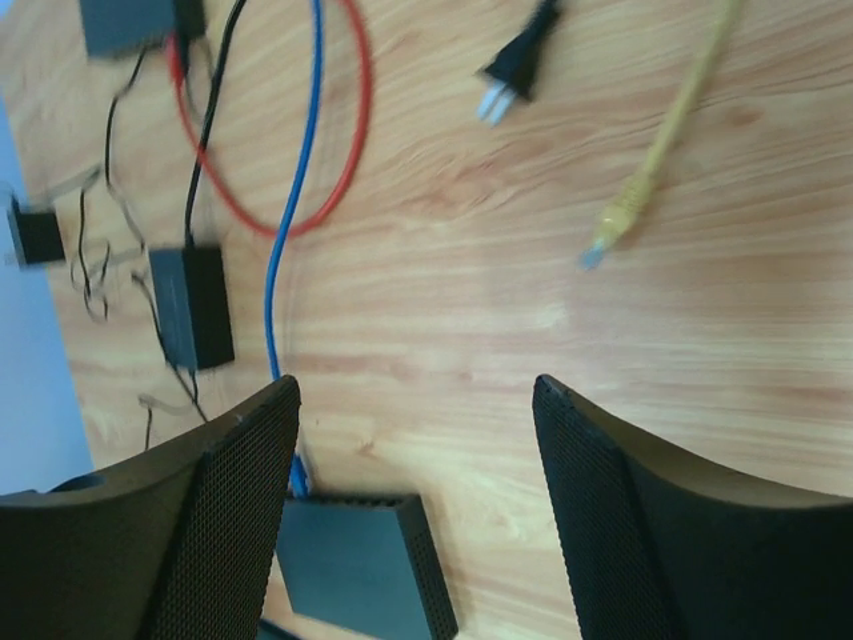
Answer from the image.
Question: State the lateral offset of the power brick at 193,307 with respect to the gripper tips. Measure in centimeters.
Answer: 18.4 cm to the left.

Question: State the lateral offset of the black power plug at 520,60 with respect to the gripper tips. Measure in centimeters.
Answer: 4.5 cm to the right.

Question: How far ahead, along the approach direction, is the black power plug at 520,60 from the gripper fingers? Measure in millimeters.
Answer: Around 151 mm.

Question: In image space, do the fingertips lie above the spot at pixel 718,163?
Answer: No.

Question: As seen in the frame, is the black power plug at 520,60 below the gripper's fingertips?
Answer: No.

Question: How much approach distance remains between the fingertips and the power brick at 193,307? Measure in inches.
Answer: Around 7.8 in.

